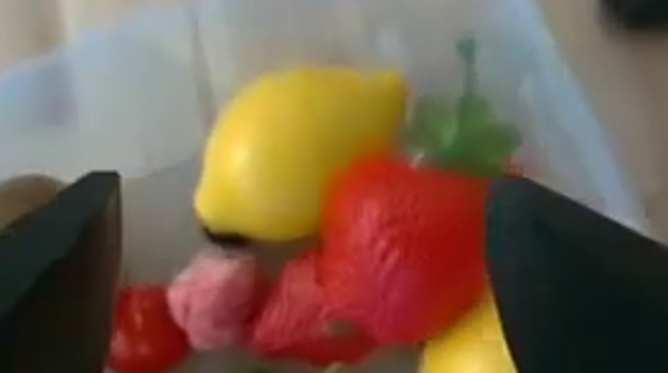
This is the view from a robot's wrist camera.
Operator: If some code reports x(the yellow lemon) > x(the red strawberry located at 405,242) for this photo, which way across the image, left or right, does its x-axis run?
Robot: left
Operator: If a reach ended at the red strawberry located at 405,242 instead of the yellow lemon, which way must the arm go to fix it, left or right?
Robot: left
